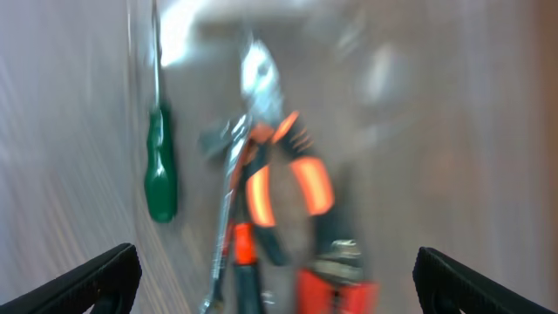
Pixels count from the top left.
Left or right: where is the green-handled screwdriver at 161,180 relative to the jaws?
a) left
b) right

a

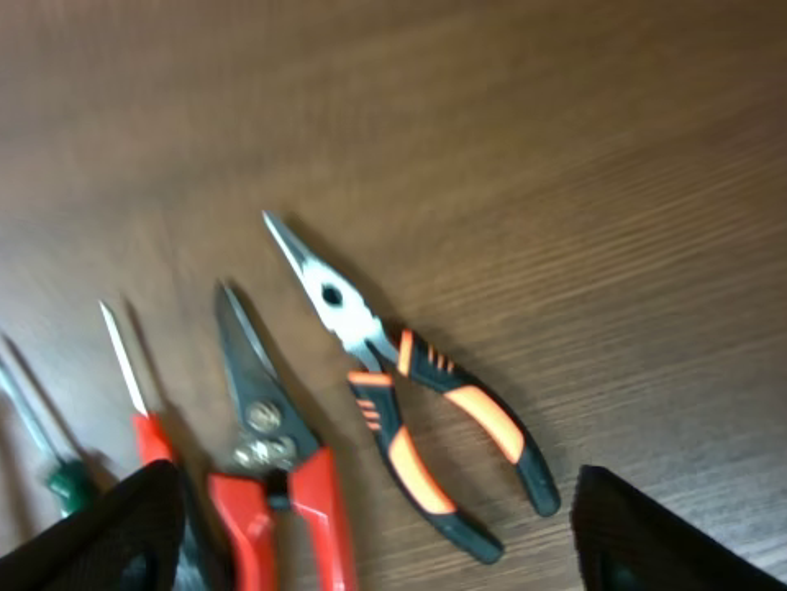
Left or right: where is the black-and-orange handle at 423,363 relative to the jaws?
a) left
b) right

b

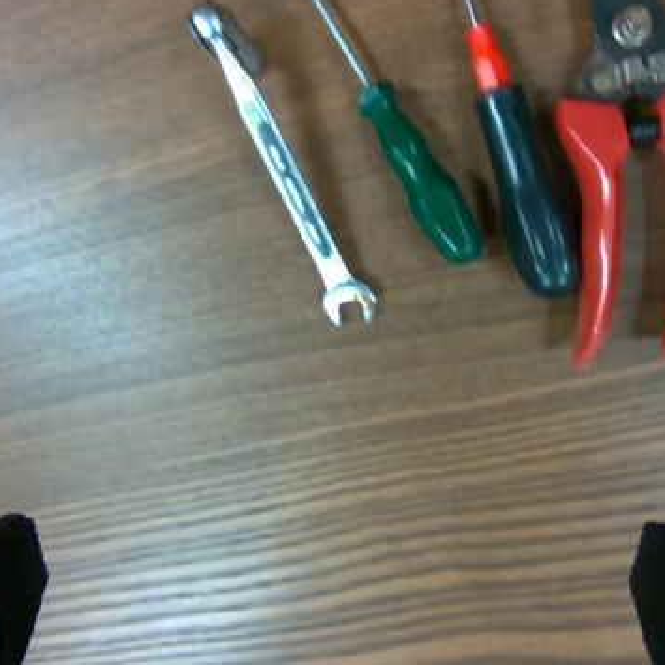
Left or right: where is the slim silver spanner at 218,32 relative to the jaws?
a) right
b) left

b

